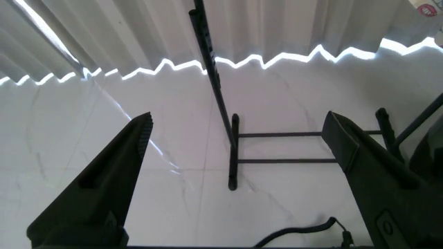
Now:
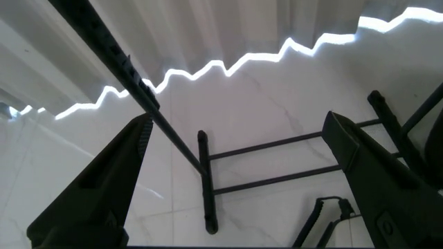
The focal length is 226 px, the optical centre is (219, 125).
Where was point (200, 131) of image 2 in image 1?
[234, 114]
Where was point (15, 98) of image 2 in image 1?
[92, 61]
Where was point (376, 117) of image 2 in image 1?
[378, 129]
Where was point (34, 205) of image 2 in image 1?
[100, 146]
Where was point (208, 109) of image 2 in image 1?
[243, 98]
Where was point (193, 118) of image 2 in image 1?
[230, 103]
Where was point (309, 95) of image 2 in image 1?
[328, 101]
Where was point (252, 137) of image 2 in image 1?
[275, 126]
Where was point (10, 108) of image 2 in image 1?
[84, 69]
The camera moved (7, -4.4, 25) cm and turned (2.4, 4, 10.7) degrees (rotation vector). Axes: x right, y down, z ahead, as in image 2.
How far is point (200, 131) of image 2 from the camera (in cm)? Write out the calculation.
Match in image 1: (234, 114)
Lens distortion: small
Without the rotation = (234, 114) rotated by (-2.4, -4, -10.7) degrees = (217, 122)
Disparity in x = 217 - 200 = 17 px
Pixels from centre = 217 - 219 = -2 px
Depth = (focal length · move right - pixels from centre · move ahead) / disparity = (226 · 7 - (-2) · 25) / 17 = (1582 - (-50)) / 17 = 1632 / 17 = 96.0 cm
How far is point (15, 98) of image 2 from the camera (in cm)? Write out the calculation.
Match in image 1: (92, 61)
Lens distortion: small
Without the rotation = (92, 61) rotated by (-2.4, -4, -10.7) degrees = (62, 95)
Disparity in x = 62 - 15 = 47 px
Pixels from centre = 62 - 219 = -157 px
Depth = (focal length · move right - pixels from centre · move ahead) / disparity = (226 · 7 - (-157) · 25) / 47 = (1582 - (-3925)) / 47 = 5507 / 47 = 117.2 cm
